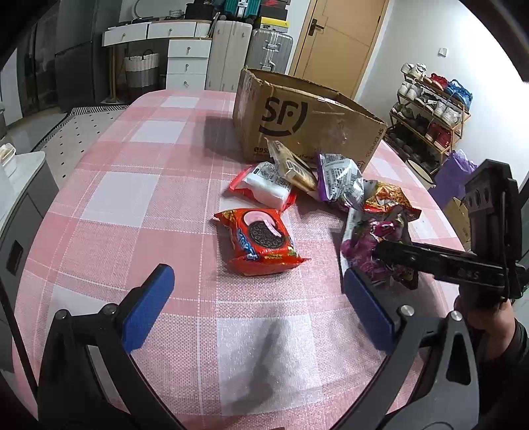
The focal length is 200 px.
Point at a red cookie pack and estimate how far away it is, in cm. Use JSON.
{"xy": [261, 242], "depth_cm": 18.7}
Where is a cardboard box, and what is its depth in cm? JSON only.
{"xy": [309, 117], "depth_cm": 28.3}
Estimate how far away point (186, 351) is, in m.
0.136
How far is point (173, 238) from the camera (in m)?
0.212
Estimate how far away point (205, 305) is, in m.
0.171
